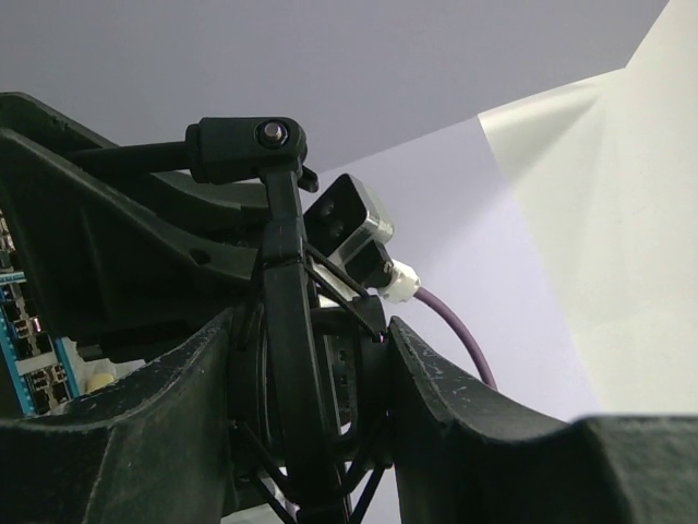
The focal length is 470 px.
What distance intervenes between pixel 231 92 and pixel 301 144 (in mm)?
646

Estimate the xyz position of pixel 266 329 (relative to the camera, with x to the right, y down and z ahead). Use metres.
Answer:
(-0.021, 0.017, 0.117)

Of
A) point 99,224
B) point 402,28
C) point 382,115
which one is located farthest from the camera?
point 382,115

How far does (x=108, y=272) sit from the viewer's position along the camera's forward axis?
0.177 m

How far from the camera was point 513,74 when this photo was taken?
0.945 m

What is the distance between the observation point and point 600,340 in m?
0.951

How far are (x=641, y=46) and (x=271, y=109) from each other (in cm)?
85.3

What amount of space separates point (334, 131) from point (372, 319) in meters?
0.854

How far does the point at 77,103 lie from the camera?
0.665 metres

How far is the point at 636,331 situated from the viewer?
95.0 cm

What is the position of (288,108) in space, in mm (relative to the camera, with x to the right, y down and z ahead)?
(-107, -269, 827)

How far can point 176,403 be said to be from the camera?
7.9cm

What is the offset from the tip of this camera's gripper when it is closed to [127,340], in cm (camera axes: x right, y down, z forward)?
(-8.4, 1.5, 4.7)

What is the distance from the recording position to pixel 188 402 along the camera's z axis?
0.277ft

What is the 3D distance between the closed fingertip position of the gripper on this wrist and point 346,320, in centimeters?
2.4

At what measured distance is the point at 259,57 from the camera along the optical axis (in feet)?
2.290

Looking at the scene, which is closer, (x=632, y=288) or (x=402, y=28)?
(x=402, y=28)

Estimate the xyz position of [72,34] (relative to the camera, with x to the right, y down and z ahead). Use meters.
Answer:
(-0.341, -0.281, 0.567)

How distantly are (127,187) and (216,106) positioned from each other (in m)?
0.626

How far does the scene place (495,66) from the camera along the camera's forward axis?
90.2 cm

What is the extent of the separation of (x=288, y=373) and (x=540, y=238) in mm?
989

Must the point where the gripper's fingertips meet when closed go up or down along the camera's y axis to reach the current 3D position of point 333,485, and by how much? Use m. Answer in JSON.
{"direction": "down", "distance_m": 0.035}

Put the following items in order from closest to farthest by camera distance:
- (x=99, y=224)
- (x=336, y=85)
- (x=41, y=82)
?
1. (x=99, y=224)
2. (x=41, y=82)
3. (x=336, y=85)

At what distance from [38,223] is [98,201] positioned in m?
0.022

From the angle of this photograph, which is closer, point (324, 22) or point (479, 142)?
point (324, 22)

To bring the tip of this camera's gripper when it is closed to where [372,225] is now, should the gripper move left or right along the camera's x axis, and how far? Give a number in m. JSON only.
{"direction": "right", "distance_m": 0.022}

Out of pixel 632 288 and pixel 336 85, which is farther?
pixel 632 288
